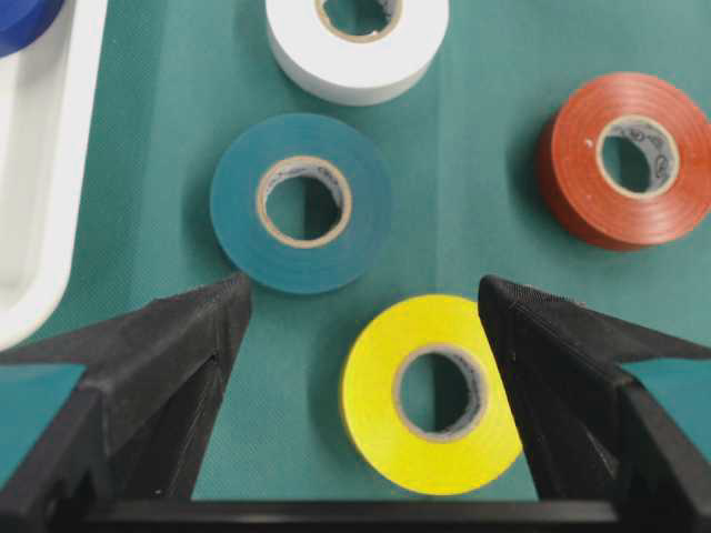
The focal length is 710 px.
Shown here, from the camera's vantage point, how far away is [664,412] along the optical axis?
0.291ft

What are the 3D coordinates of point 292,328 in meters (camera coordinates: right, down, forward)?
(-0.020, 0.027, 0.281)

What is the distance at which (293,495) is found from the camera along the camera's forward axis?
0.27 meters

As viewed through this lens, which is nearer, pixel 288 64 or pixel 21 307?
pixel 21 307

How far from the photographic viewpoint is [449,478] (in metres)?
0.26

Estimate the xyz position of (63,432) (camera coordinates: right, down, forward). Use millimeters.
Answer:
(-35, 22, 89)

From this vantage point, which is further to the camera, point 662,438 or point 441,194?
point 441,194

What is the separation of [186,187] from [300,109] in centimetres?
5.8

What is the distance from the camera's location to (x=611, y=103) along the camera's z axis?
0.969ft

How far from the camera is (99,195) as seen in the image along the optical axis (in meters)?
0.28

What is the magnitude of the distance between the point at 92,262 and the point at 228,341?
14.5 centimetres

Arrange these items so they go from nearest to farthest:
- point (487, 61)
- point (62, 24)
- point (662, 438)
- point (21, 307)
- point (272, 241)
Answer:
1. point (662, 438)
2. point (21, 307)
3. point (272, 241)
4. point (62, 24)
5. point (487, 61)

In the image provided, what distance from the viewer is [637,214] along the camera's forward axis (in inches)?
11.32

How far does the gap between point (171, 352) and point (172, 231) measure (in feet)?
0.56

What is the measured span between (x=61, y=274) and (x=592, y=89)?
0.725 feet

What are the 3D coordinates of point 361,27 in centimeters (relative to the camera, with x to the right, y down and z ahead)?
(0.8, -10.2, 30.9)

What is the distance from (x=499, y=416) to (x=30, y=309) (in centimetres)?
17.1

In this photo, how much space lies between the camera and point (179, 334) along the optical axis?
120 millimetres

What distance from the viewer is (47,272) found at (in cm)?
23.7

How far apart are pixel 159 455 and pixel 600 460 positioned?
8.0 centimetres

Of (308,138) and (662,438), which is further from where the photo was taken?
(308,138)

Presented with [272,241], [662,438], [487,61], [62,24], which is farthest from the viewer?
[487,61]

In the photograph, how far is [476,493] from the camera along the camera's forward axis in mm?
277
